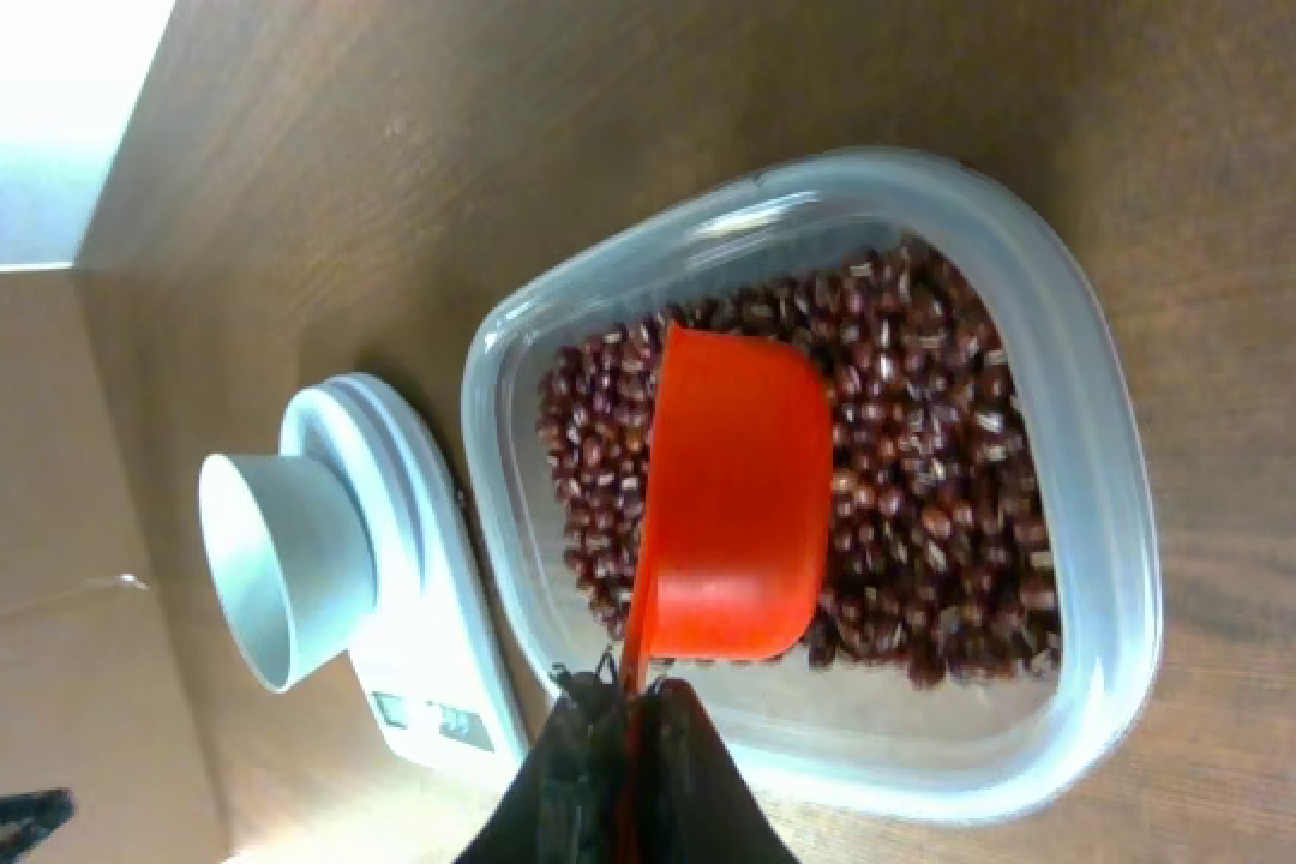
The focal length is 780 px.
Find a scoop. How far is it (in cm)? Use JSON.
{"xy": [738, 495], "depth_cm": 12.8}
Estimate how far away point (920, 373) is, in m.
0.149
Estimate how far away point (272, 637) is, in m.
0.416
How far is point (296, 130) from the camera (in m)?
0.446
